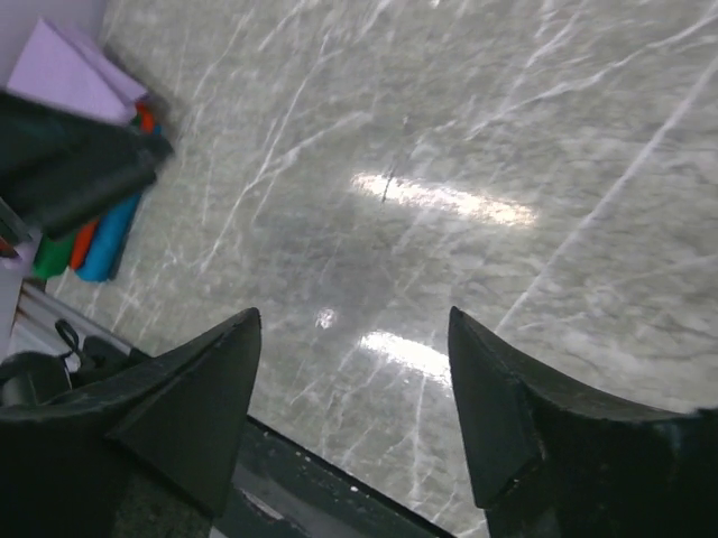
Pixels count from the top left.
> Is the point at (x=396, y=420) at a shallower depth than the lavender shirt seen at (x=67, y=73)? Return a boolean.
true
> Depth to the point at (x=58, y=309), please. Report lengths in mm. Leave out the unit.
615
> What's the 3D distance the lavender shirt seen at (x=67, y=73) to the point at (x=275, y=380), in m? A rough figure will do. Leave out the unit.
0.43
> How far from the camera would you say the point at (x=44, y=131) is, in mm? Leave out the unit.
198
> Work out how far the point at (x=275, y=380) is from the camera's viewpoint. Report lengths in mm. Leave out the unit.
429
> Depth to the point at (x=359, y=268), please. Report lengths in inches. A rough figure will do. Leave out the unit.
15
